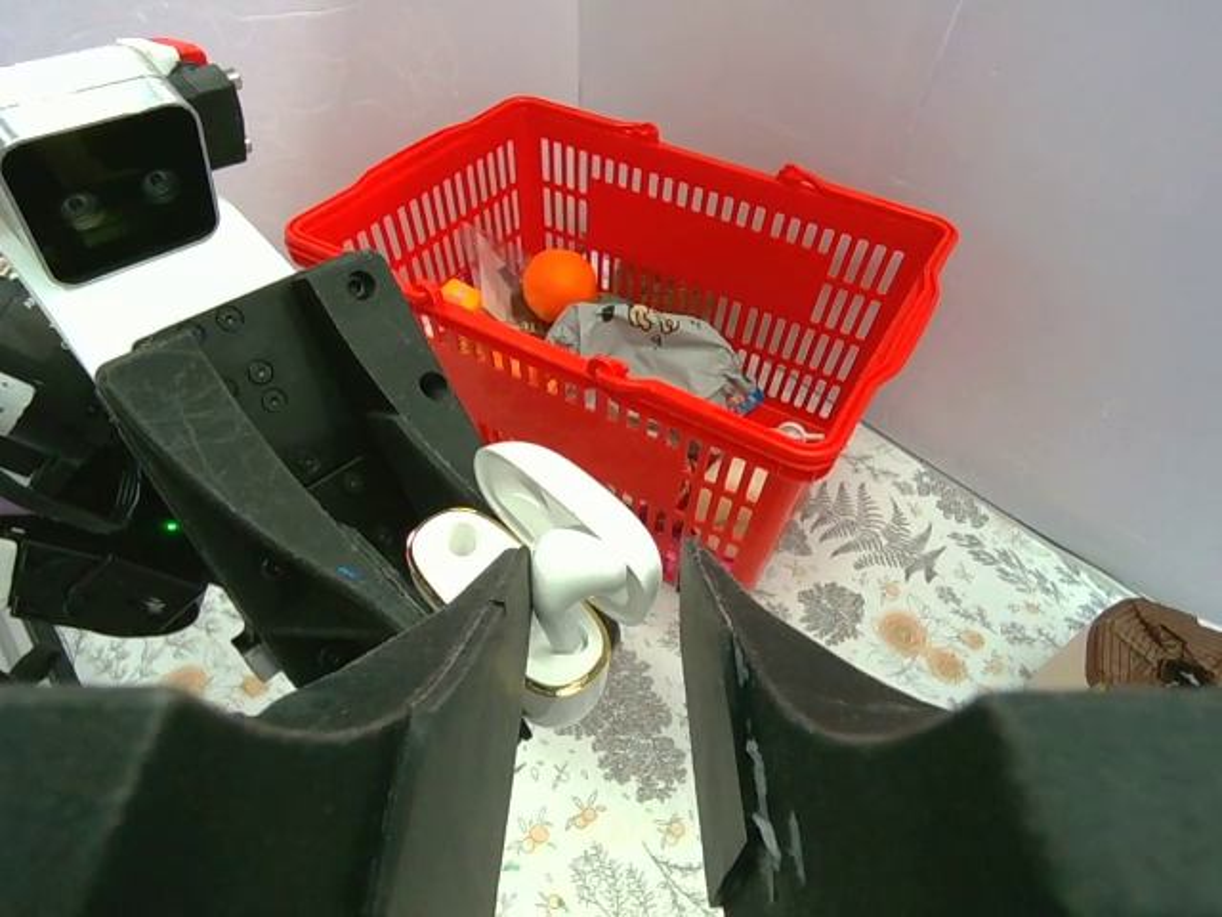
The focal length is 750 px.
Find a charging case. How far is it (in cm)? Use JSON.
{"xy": [537, 491], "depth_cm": 16.0}
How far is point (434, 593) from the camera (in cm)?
16.1
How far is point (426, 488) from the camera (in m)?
0.198
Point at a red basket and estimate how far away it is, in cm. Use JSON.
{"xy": [812, 272], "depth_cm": 68.1}
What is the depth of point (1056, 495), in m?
0.693
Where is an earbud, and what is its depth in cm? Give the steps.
Location: (575, 568)
Endpoints: (540, 623), (596, 539)
Apparent size = sqrt((596 - 540)^2 + (623 - 539)^2) = 101 px
Physical size: about 2.0 cm
Distance from the camera = focal length * physical size / apparent size = 750 * 2.0 / 101 = 14.9 cm
